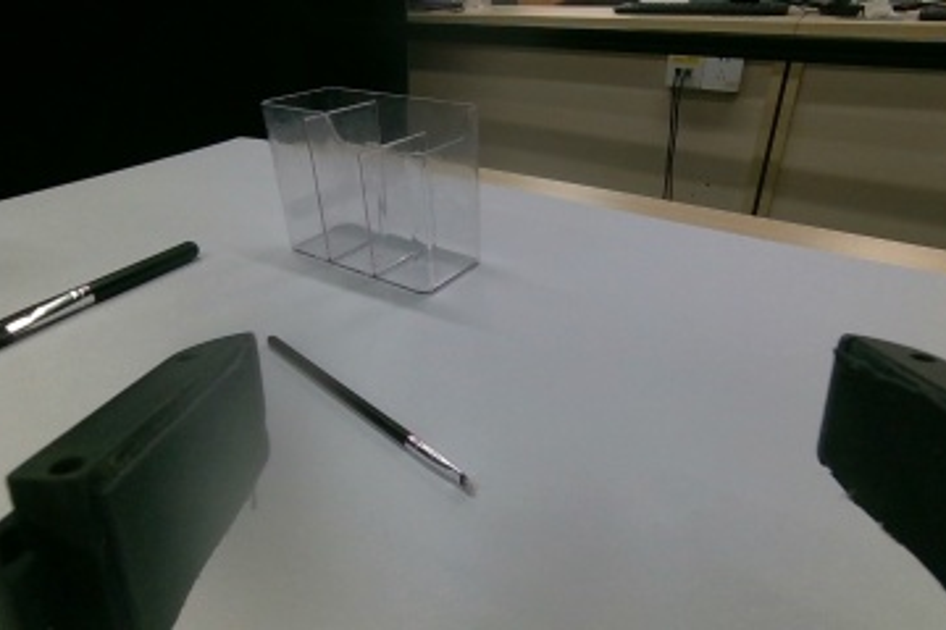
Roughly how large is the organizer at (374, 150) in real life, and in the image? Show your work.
Physical span ≈ 12.2 cm
Edges: (370, 93), (370, 276)
Span in pixels = 276 − 93 = 183 px
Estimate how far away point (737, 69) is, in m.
1.287
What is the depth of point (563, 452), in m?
0.229
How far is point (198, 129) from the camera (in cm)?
98.8
